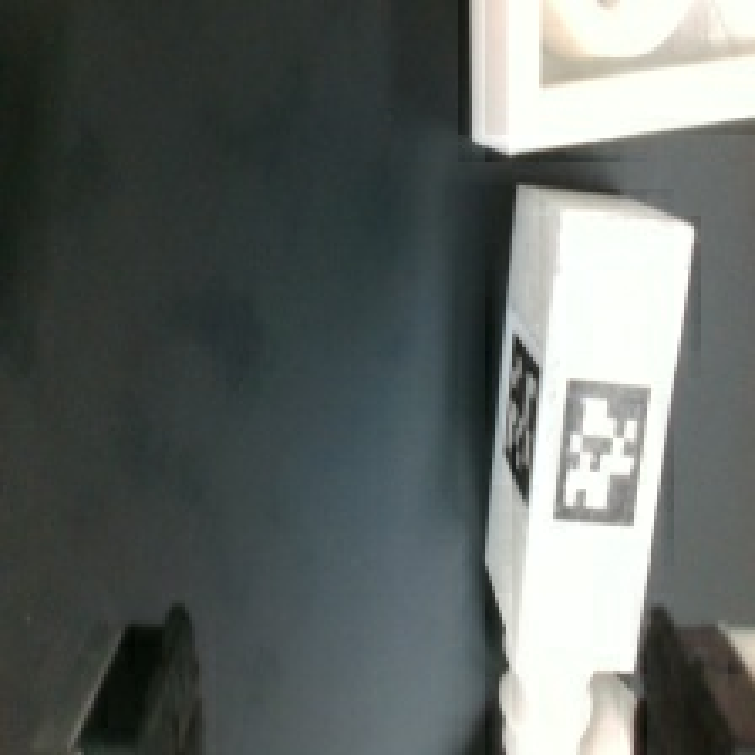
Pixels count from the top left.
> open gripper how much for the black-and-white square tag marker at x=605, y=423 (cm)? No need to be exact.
2
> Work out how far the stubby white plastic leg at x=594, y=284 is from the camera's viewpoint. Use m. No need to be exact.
0.12
